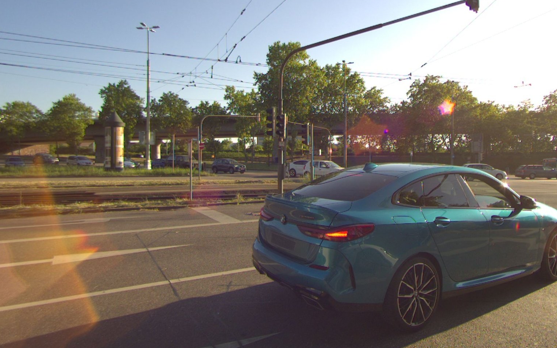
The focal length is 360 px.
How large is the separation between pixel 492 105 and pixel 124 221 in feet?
247

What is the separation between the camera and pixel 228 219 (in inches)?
340

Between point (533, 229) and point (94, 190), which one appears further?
point (94, 190)

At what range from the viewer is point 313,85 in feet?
156

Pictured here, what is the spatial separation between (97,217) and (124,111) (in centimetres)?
7145

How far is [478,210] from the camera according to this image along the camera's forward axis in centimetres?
358

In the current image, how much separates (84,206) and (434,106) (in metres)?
70.7

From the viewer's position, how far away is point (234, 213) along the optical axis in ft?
31.1

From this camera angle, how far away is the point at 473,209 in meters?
3.67

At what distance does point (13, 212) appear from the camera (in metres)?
9.66

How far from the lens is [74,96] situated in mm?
80639

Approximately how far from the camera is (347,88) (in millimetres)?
56096

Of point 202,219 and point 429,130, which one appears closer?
point 202,219

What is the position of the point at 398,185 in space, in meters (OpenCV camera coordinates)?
(1.14, 0.11, 3.34)

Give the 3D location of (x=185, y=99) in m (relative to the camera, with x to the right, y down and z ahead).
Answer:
(-20.14, -15.69, 79.09)

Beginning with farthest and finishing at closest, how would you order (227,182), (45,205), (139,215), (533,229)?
(227,182) → (45,205) → (139,215) → (533,229)

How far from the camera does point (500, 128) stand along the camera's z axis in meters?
62.6

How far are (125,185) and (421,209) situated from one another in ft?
60.1

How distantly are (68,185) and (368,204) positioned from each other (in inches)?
800

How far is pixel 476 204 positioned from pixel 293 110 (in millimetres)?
47954

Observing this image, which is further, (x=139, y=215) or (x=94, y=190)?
(x=94, y=190)

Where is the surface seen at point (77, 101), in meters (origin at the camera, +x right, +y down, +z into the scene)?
(-42.34, -14.74, 78.91)

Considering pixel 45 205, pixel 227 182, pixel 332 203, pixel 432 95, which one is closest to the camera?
pixel 332 203
